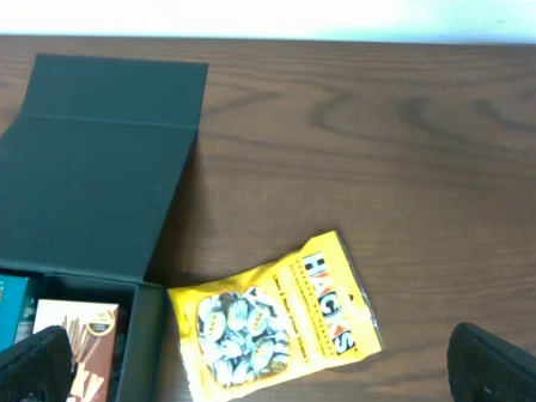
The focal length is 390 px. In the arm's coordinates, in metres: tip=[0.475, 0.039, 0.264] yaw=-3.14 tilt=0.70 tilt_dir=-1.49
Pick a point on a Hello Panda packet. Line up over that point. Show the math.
Hello Panda packet: at (276, 322)
Where the gripper would land: (274, 330)
Gap right in the image ~ 0.002 m
Gap up in the image ~ 0.007 m
Image right, in the arm's axes = (cos(yaw), sin(yaw)) = (cos(-3.14), sin(-3.14)) = (-1.000, -0.002)
Image up, in the arm's axes = (-sin(yaw), cos(yaw)) = (0.002, -1.000)
Move = gap right * image right + gap up * image up = 0.002 * (-1.000, -0.002) + 0.007 * (0.002, -1.000) = (-0.002, -0.007) m
Goal = tip + move = (0.475, 0.039) + (-0.002, -0.007) = (0.473, 0.032) m
Length of the move = sqrt((-0.002)**2 + (-0.007)**2) = 0.007 m
Lined up already (within 0.02 m)? 0.007 < 0.02, so yes
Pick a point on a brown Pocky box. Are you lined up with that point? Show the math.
Brown Pocky box: at (85, 320)
Where the gripper would land: (274, 330)
Gap right in the image ~ -0.166 m
Gap up in the image ~ 0.006 m
Image right, in the arm's axes = (cos(yaw), sin(yaw)) = (cos(-3.14), sin(-3.14)) = (-1.000, -0.002)
Image up, in the arm's axes = (-sin(yaw), cos(yaw)) = (0.002, -1.000)
Move = gap right * image right + gap up * image up = -0.166 * (-1.000, -0.002) + 0.006 * (0.002, -1.000) = (0.166, -0.006) m
Goal = tip + move = (0.475, 0.039) + (0.166, -0.006) = (0.641, 0.033) m
Length of the move = sqrt(0.166**2 + (-0.006)**2) = 0.166 m
Lined up (within 0.02 m)? 0.166 >= 0.02, so no
